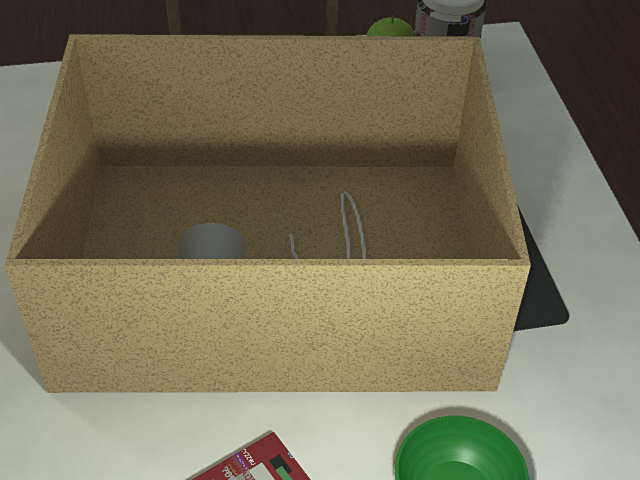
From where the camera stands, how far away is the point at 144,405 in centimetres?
83.9

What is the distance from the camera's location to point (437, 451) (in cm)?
80.2

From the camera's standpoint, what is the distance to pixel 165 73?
3.125ft

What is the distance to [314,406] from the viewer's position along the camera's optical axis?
84.1 centimetres

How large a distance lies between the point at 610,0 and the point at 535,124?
155.5 centimetres

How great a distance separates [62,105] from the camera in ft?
2.86

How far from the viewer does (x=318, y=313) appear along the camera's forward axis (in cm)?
76.7

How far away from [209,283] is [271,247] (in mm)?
230

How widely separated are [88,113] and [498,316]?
1.560ft

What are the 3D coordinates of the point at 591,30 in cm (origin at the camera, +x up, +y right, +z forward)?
(52.8, 68.5, 240.1)

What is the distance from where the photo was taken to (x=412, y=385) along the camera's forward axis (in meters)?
0.84

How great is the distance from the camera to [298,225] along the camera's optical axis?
98.6 centimetres

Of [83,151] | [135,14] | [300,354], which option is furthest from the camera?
[135,14]

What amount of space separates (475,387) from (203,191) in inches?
14.29

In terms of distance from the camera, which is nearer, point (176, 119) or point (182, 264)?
point (182, 264)

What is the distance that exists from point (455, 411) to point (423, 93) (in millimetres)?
331

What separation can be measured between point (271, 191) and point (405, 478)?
1.204 feet

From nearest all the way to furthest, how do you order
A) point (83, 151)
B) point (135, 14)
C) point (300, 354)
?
point (300, 354), point (83, 151), point (135, 14)

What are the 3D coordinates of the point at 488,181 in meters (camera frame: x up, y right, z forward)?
(0.053, 0.152, 0.859)

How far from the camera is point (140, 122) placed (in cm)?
99.8

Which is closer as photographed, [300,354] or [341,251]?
[300,354]

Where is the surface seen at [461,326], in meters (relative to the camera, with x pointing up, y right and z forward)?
(-0.071, 0.116, 0.783)
